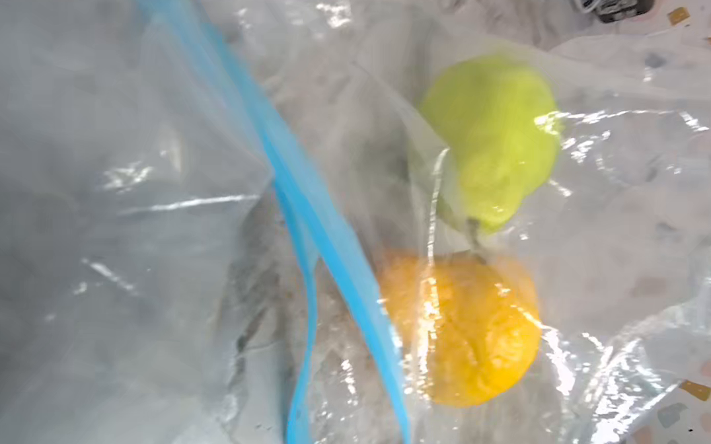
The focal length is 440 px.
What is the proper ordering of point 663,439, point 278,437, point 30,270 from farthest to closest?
1. point 663,439
2. point 278,437
3. point 30,270

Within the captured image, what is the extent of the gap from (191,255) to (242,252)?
18 mm

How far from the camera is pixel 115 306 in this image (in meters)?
0.13

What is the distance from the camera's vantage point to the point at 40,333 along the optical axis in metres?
0.11

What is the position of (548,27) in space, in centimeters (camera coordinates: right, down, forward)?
(18.1, -16.9, 40.5)

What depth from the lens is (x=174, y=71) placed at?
14.0cm

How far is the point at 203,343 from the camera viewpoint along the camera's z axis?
0.14 metres

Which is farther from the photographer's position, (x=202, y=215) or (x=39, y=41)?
(x=202, y=215)

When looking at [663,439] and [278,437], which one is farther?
[663,439]

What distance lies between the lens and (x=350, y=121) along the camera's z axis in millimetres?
198

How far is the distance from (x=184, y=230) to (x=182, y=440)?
60 mm

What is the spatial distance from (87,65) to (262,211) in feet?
0.21

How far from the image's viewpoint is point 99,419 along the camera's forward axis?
0.402 feet

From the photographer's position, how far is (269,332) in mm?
164

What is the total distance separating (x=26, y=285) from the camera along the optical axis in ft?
0.37

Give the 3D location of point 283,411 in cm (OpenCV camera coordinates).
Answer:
(-2.6, 6.7, 16.8)

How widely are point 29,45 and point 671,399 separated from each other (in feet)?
2.65

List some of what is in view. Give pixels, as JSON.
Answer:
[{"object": "blue zip strip", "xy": [256, 121]}]
